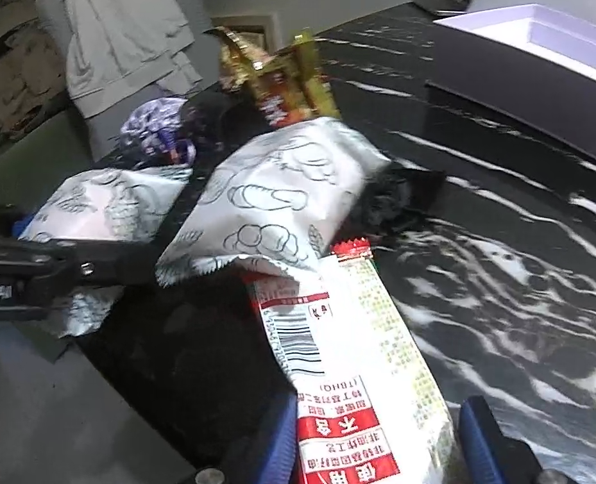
1. Please report the distance between the lens and pixel (295, 84).
a) 324 mm
b) 219 mm
b) 219 mm
2. When you look at this photo, can you tell me which of the two, pixel (367, 434) or pixel (204, 63), is positioned farther away from the camera that took it?
a) pixel (204, 63)
b) pixel (367, 434)
a) pixel (204, 63)
3. Which one is deeper in the image, pixel (206, 442) or pixel (147, 482)?
a) pixel (206, 442)
b) pixel (147, 482)
b) pixel (147, 482)
4. Could you work out the distance between pixel (295, 84) and pixel (358, 16)?
a) 1294 mm
b) 732 mm
b) 732 mm
